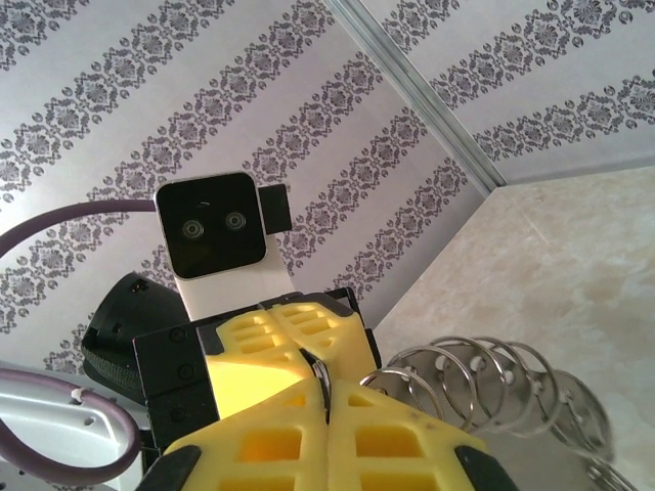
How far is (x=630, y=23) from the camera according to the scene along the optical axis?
441mm

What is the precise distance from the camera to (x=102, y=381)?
9.80 inches

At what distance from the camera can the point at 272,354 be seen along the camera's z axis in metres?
0.112

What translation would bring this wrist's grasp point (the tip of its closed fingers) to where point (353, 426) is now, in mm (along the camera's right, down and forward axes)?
(4, -5, -23)

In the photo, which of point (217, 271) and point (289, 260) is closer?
point (217, 271)

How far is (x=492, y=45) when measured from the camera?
0.592 m

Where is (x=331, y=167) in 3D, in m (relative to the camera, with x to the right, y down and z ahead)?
(0.006, -0.154, 0.751)

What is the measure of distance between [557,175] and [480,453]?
74.4cm

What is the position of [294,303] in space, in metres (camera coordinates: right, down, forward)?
(-0.013, 0.021, 0.162)

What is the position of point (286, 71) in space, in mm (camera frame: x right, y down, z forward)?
(-75, -320, 717)

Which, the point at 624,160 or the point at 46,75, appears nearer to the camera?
the point at 624,160

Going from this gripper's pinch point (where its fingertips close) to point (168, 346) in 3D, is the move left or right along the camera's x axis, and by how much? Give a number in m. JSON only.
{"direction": "left", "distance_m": 0.065}

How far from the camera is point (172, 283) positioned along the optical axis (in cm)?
68.5

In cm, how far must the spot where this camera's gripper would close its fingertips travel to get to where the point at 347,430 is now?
2.5

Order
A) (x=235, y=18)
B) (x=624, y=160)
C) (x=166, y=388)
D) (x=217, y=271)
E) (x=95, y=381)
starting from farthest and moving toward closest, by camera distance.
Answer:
(x=235, y=18), (x=624, y=160), (x=95, y=381), (x=217, y=271), (x=166, y=388)

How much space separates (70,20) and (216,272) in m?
0.671

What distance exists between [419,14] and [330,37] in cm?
16.8

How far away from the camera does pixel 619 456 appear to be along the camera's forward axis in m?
0.298

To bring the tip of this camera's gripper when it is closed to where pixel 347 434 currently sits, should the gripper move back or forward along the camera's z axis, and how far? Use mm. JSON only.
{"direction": "back", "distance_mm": 26}

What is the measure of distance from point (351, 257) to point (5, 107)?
60.5 centimetres

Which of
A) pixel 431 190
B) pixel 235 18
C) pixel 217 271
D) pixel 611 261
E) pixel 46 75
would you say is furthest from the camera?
pixel 431 190

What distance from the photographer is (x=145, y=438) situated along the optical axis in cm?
25.6

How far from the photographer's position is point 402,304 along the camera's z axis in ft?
2.366

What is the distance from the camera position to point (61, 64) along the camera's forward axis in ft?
2.037

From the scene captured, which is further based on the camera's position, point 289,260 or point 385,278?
point 385,278

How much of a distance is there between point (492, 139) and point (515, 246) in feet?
0.829

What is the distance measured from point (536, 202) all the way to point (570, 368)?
339mm
